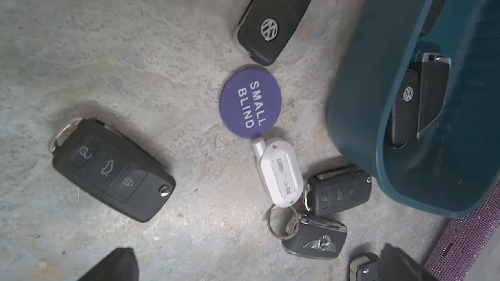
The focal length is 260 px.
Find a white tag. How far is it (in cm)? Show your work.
Location: (280, 176)
Edges: (271, 138), (290, 206)
Size in pixels = √((290 − 271)² + (206 − 138)²) = 71 px
Real size ≈ 5.6 cm
Distance = focal length × real size ÷ size in pixels = 260 × 5.6 ÷ 71 = 20.5 cm
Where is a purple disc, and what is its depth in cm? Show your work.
Location: (251, 104)
Edges: (219, 97), (281, 107)
Size in pixels = √((281 − 219)² + (107 − 97)²) = 63 px
Real size ≈ 4.6 cm
Distance = focal length × real size ÷ size in pixels = 260 × 4.6 ÷ 63 = 19.0 cm
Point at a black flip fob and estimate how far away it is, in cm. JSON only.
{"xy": [112, 164], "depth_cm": 14.3}
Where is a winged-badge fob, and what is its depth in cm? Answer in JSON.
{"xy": [317, 237], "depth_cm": 21.7}
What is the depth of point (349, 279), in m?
0.272
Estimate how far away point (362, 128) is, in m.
0.168
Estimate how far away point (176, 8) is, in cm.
15.6
